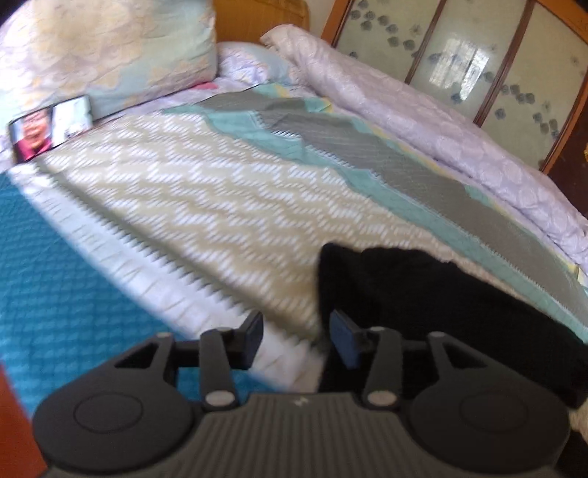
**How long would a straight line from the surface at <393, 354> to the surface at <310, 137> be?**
481 millimetres

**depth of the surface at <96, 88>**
309 millimetres

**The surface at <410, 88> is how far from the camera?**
1070 millimetres

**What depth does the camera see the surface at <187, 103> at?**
475 millimetres

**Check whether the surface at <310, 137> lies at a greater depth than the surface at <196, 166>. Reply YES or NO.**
YES

